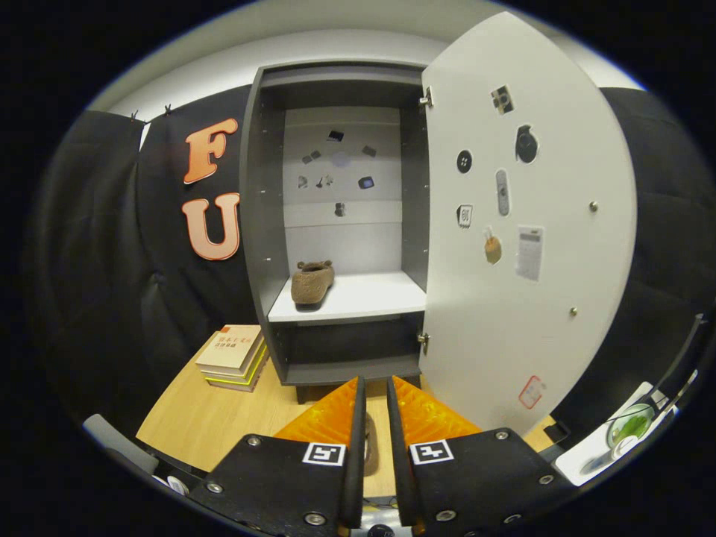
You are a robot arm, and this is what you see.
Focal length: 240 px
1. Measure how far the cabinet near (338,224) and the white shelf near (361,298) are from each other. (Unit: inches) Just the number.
11.2
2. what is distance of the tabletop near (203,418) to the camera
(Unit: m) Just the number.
0.415
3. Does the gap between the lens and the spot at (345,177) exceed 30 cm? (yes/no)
yes
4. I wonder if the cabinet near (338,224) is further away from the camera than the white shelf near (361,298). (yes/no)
yes
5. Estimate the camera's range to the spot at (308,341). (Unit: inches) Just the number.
25.0
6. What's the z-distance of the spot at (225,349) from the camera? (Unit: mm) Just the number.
586
